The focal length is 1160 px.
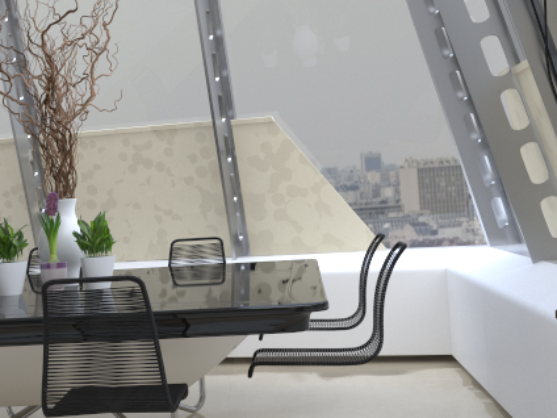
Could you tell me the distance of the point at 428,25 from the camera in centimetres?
768

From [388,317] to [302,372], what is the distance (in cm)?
70

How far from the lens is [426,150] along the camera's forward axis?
26.6ft

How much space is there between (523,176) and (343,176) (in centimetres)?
230

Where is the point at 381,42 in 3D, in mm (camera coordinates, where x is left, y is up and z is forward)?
(-691, 1125, 7961)

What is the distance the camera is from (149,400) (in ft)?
13.3

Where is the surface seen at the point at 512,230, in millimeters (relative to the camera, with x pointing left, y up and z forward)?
(-1584, -146, 8095)

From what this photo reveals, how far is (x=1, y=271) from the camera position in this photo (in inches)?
208

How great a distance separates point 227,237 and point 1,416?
260 cm

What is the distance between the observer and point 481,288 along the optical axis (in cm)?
624

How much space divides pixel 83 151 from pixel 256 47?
61.3 inches

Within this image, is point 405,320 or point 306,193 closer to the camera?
point 405,320

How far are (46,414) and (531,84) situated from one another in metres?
3.12

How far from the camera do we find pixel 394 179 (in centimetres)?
823

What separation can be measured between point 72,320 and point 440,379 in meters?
3.75

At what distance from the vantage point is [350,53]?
26.4 ft

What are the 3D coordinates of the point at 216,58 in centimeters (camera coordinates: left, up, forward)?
(44, 106, 819)

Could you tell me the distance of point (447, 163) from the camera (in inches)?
319

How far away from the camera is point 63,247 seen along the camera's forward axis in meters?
5.64
